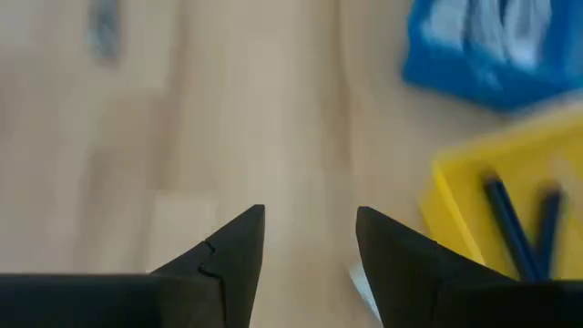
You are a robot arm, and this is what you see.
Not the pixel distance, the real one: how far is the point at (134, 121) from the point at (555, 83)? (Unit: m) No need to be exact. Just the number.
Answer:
0.27
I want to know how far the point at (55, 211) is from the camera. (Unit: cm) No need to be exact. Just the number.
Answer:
20
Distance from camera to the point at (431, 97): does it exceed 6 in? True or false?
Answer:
true
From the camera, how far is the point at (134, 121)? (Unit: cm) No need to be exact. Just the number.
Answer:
21
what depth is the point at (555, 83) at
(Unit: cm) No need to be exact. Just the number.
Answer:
17
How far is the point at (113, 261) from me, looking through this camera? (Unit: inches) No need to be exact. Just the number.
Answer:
7
